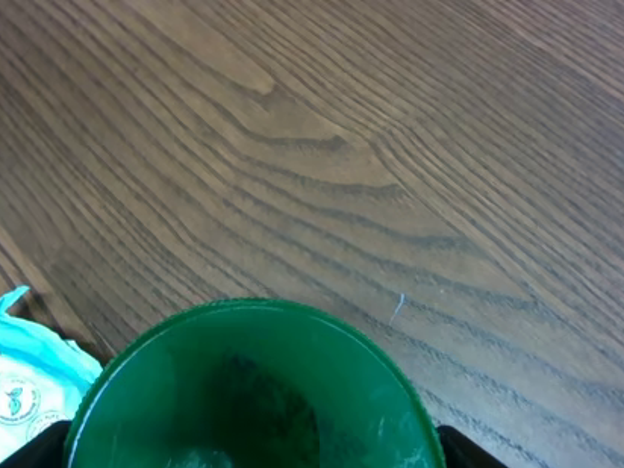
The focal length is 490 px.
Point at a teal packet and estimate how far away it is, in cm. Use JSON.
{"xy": [6, 383], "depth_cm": 14.6}
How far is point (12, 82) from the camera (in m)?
0.21
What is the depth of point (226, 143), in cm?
19.8
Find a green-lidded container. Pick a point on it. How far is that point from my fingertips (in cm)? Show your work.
Where the fingertips would meet: at (265, 450), depth: about 9.5 cm
Green-lidded container: at (252, 439), depth: about 8.4 cm
Ahead = object depth - fingertip depth = 8.4 - 9.5 = -1.1 cm
Right of the fingertips: about -0.2 cm
Down from the fingertips: about -0.6 cm
Total distance = sqrt(ahead^2 + right^2 + down^2) = sqrt((-1.1)^2 + (-0.2)^2 + (-0.6)^2) = 1.3 cm
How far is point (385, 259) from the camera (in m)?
0.18
